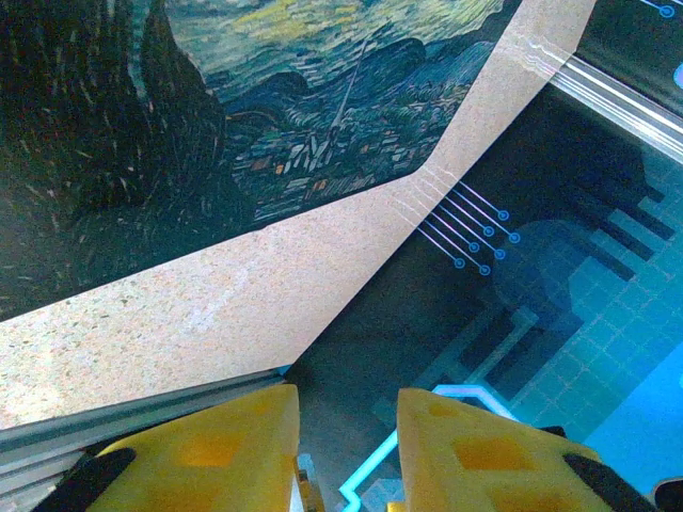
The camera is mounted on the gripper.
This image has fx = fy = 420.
1. Roughly how far is the spot at pixel (x=416, y=452) from the spot at pixel (x=160, y=352) in the actual scene? Answer in a sentence.
The distance from the spot at pixel (x=416, y=452) to the spot at pixel (x=160, y=352) is 32.3 centimetres.
2. Looking at this photo, is the spot at pixel (x=416, y=452) or the spot at pixel (x=31, y=406) farther from where the picture was taken? Answer in a sentence.
Depth comparison of the spot at pixel (x=416, y=452) and the spot at pixel (x=31, y=406): the farther is the spot at pixel (x=31, y=406).
3. depth of the spot at pixel (x=106, y=115)
Answer in a sentence.
The z-distance from the camera to the spot at pixel (x=106, y=115) is 7.9 centimetres.
4. Could you estimate how far the spot at pixel (x=677, y=373) is from the camera? Answer in a sentence.
The photo places the spot at pixel (x=677, y=373) at a depth of 61.0 centimetres.
